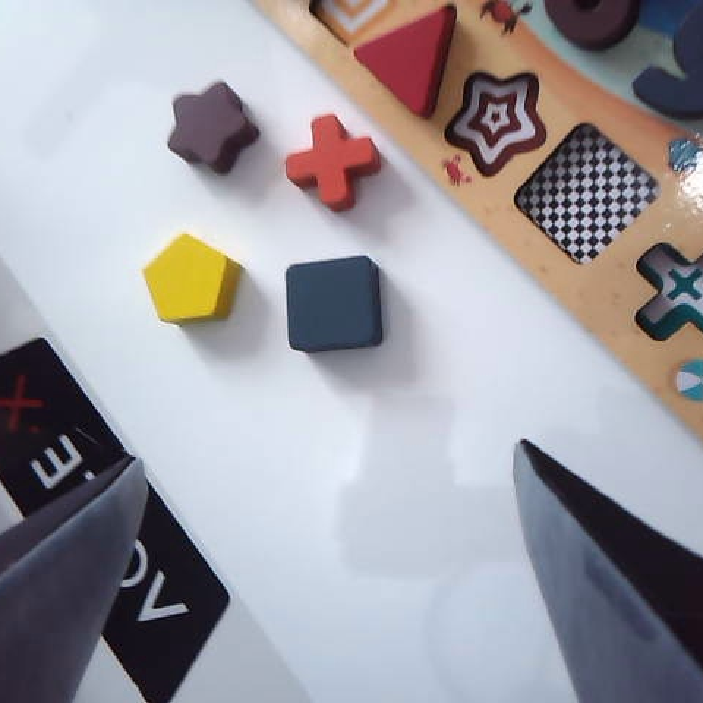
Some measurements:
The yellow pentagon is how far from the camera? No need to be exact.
About 27 cm.
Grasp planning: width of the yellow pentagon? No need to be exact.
About 4 cm.
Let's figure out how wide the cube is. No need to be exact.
About 4 cm.
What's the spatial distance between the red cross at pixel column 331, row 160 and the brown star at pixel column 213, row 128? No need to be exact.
About 5 cm.
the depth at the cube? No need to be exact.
About 25 cm.
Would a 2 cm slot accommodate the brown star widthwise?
Nope.
